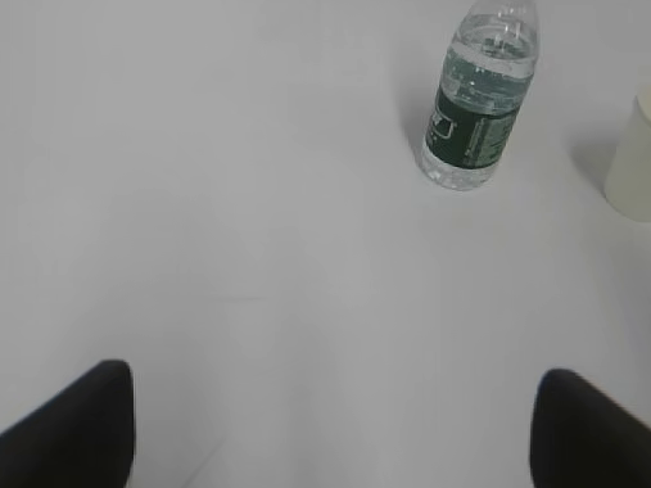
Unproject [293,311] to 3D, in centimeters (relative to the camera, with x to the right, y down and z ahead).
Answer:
(-2.0, 4.2, 39.9)

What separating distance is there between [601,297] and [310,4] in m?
0.384

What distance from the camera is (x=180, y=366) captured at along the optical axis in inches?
14.59

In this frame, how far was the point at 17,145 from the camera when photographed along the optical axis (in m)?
0.469

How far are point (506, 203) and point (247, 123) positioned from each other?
21.0cm

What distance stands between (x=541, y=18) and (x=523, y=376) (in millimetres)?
402

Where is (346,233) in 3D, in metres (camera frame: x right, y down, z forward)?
(0.014, -0.008, 0.441)

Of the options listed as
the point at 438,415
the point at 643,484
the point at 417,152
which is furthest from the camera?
the point at 417,152

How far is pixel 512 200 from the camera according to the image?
47.2 cm

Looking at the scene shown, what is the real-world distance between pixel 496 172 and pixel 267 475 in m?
0.285

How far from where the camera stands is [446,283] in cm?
42.2

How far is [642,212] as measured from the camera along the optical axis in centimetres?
46.0

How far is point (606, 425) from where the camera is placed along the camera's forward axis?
0.096 m

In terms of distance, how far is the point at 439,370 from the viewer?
0.382 meters

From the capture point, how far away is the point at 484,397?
1.225ft

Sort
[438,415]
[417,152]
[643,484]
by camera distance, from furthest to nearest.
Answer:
1. [417,152]
2. [438,415]
3. [643,484]

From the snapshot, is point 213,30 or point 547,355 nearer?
point 547,355

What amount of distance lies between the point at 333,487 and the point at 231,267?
152 mm

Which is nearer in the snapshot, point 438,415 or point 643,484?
point 643,484

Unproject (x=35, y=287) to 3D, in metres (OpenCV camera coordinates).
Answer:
(-0.180, 0.027, 0.397)

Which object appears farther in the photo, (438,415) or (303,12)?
(303,12)

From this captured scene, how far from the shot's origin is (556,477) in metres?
0.110

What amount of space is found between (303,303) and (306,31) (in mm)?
298
